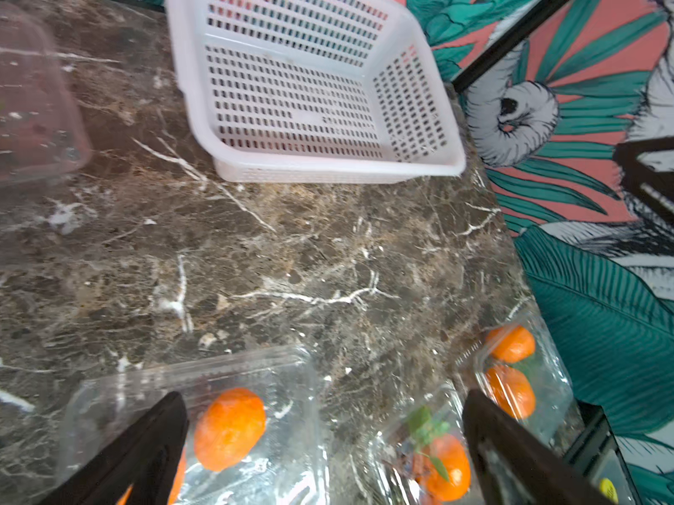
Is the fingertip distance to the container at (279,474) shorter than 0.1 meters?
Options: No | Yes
No

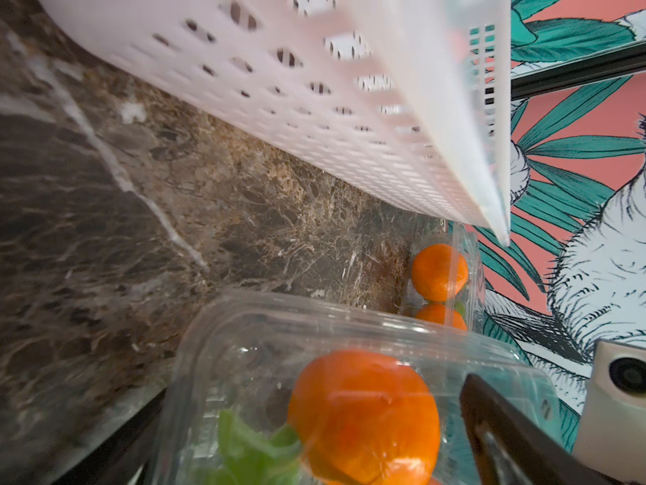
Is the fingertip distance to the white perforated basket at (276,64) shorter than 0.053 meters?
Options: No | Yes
No

